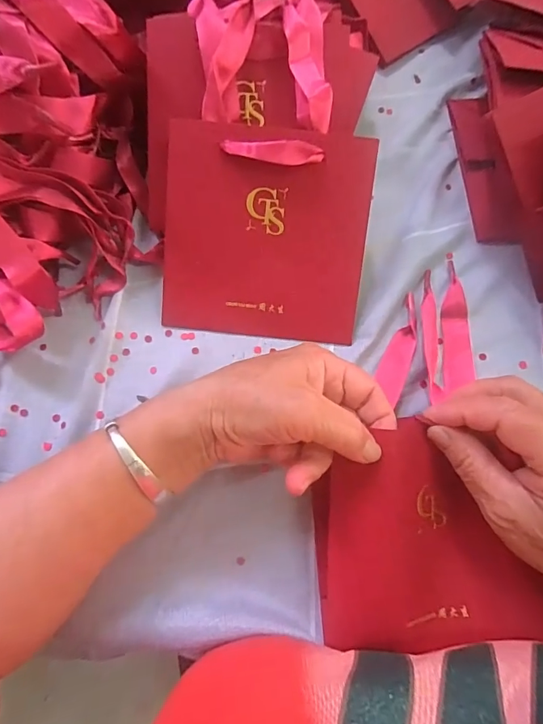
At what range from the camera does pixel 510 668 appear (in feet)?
0.72

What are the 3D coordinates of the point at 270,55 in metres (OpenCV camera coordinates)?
(-0.001, -0.210, 0.285)

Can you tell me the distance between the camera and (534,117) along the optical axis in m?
0.28

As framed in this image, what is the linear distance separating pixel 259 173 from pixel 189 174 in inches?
1.82

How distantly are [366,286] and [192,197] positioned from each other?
0.14 meters

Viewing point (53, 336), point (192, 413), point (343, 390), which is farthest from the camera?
point (53, 336)

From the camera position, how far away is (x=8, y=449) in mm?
287

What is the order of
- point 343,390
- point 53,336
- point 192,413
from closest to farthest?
point 192,413 < point 343,390 < point 53,336

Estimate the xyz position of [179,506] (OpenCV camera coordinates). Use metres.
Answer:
(-0.060, 0.093, 0.277)

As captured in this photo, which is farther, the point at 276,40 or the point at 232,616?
the point at 276,40

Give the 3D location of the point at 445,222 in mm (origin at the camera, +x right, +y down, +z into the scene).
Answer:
(135, -109, 327)

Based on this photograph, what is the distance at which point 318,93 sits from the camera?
10.63 inches

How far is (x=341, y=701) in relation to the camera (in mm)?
202

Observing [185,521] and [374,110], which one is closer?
[185,521]

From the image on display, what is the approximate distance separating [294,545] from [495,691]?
0.397 ft

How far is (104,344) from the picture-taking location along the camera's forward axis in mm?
303

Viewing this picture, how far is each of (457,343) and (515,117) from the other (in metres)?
0.16

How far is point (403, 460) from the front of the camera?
0.24 metres

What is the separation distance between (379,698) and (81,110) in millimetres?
363

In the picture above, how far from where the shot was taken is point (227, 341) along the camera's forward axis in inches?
12.10

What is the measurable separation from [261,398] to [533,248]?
229 mm

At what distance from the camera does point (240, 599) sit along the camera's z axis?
10.27 inches
